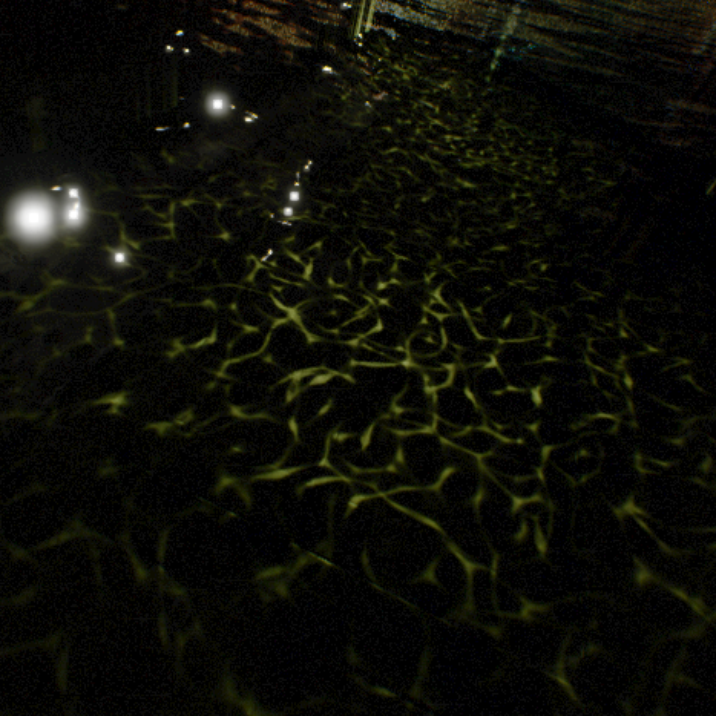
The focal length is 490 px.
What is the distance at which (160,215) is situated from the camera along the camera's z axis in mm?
6729

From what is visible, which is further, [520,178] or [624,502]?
[520,178]

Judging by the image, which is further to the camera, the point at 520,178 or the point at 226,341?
the point at 520,178

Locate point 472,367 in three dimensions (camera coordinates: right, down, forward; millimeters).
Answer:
(1498, 91, 6685)

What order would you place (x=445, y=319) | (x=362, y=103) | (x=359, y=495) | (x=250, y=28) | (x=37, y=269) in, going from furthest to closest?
(x=362, y=103)
(x=250, y=28)
(x=445, y=319)
(x=37, y=269)
(x=359, y=495)

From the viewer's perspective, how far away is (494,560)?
477cm

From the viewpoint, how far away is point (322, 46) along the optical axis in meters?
13.0

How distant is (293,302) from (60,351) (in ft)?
9.73

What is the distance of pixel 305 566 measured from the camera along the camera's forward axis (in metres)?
4.19

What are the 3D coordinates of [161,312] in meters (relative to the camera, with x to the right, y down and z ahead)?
(-2.38, -0.57, 5.73)

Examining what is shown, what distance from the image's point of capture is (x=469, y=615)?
4.28 metres

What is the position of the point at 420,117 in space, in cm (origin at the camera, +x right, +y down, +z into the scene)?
(181, -704, 1385)

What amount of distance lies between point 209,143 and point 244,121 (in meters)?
1.39

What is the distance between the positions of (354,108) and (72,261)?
30.7ft

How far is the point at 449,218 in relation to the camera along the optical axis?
9704mm

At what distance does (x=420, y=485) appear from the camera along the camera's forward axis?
521 centimetres

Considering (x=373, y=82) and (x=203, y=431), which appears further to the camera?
(x=373, y=82)

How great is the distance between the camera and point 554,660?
4.21 metres

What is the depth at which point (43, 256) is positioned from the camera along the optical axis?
5.38 m

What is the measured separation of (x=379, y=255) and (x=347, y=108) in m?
6.52

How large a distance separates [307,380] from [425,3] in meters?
21.1

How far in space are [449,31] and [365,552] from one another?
22278 millimetres

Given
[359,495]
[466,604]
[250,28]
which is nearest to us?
[466,604]
